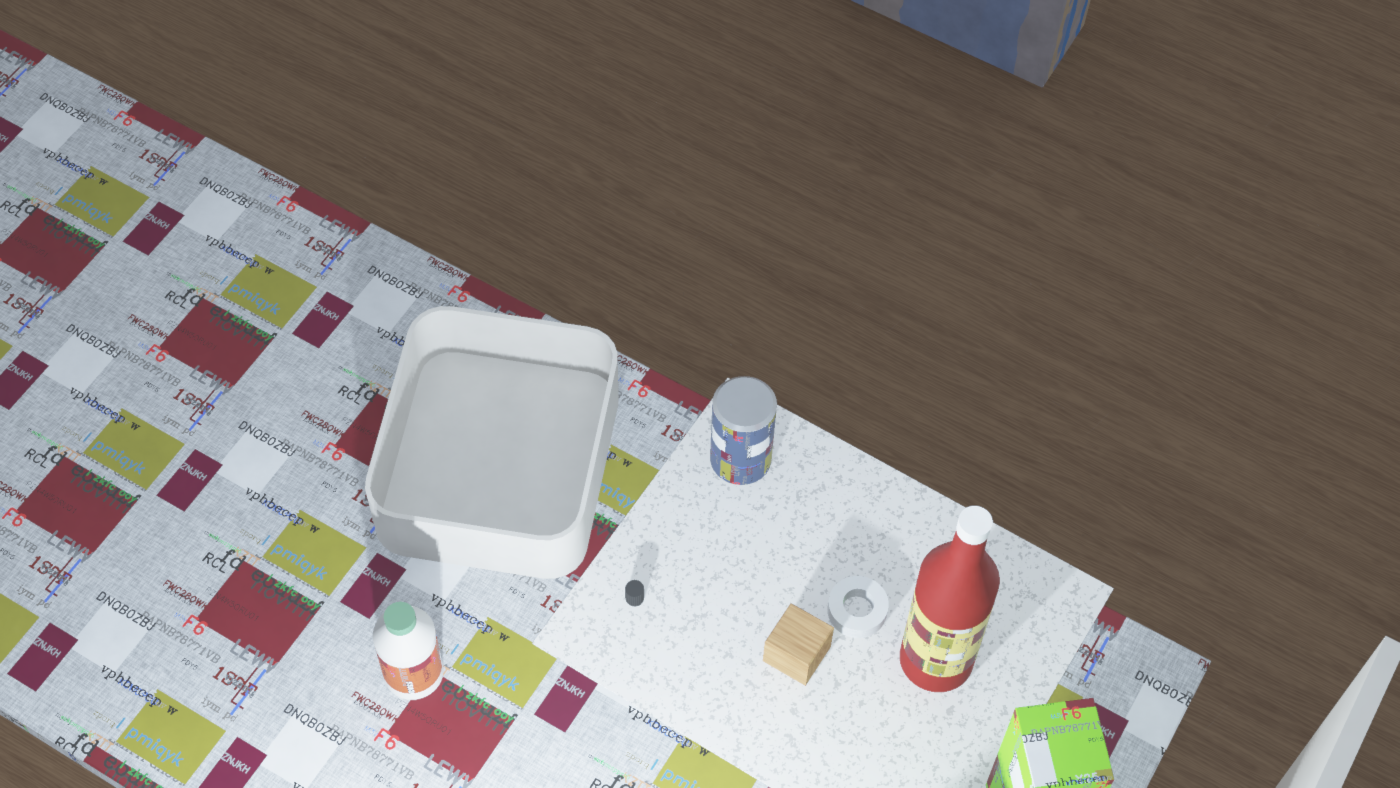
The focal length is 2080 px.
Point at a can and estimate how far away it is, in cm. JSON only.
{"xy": [742, 430], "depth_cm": 210.4}
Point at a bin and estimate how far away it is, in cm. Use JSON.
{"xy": [494, 442], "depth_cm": 222.6}
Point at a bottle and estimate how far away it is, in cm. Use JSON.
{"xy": [951, 607], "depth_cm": 192.6}
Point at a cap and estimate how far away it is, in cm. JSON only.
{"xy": [634, 593], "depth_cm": 211.3}
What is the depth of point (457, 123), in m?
3.556
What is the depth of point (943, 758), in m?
2.052
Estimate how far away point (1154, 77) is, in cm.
363.6
